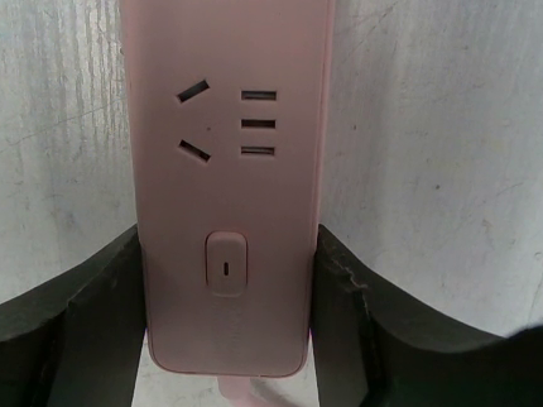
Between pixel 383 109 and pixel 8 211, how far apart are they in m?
0.12

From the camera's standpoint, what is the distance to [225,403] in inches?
7.13

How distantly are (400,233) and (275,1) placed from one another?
0.08 m

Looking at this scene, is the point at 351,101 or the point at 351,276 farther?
the point at 351,101

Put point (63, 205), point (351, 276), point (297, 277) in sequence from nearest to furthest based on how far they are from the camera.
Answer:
point (351, 276)
point (297, 277)
point (63, 205)

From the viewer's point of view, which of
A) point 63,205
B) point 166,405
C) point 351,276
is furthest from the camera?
point 166,405

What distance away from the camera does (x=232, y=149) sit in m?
0.11

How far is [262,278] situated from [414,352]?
0.243ft

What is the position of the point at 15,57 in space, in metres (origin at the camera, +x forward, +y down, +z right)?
(0.128, -0.039, -0.069)

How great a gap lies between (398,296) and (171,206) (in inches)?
2.15

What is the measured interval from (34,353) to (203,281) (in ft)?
0.20

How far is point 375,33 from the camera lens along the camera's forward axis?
126mm

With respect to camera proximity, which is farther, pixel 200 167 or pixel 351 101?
pixel 351 101

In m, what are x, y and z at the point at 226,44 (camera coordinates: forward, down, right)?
(0.100, -0.033, -0.009)

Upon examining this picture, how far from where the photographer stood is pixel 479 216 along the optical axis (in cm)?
14.9

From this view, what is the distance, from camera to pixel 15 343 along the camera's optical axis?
60mm

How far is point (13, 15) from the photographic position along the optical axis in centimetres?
12.3

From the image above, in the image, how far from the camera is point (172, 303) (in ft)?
0.41

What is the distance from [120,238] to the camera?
124 mm

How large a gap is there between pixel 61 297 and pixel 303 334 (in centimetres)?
6.5

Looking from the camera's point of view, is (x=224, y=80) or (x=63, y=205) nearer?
(x=224, y=80)

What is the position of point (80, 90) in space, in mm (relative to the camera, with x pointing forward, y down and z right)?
(132, -31, -52)

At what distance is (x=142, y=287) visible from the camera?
0.406ft
